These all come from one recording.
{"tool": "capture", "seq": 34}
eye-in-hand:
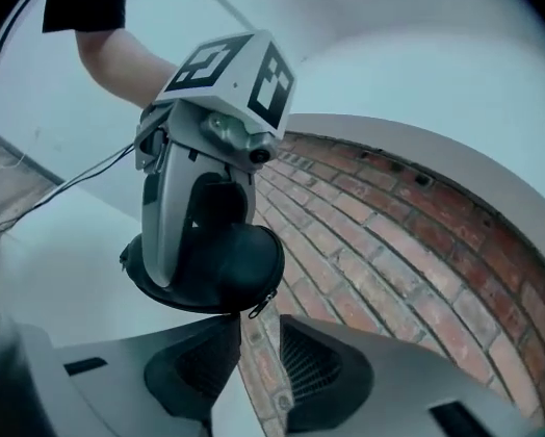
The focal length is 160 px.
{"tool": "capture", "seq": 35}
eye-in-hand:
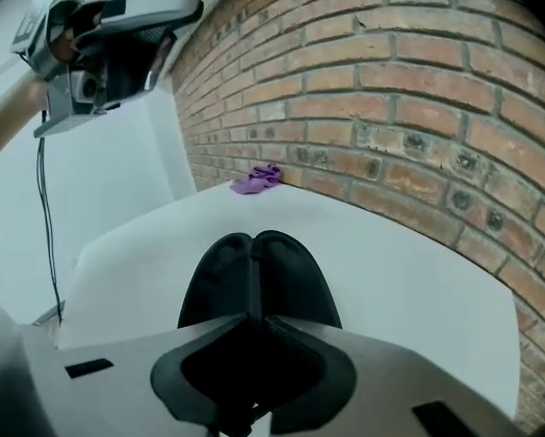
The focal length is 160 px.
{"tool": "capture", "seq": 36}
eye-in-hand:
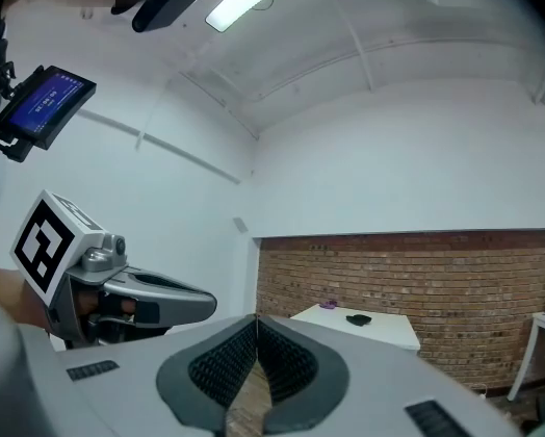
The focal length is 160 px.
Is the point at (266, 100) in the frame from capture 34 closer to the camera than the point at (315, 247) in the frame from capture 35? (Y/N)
Y

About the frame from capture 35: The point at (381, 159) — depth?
27.5 cm

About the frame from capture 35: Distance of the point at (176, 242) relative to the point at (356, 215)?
38.3 cm

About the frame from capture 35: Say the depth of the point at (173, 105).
92.8 cm

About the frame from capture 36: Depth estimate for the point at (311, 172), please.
173.0 cm

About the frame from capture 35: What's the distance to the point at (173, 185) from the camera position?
117.0 cm

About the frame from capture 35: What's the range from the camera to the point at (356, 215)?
32.4 cm

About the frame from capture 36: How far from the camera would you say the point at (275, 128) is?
230.7 cm

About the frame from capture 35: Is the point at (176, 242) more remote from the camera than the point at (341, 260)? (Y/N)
Y

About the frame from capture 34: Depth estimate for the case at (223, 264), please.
10.0 cm

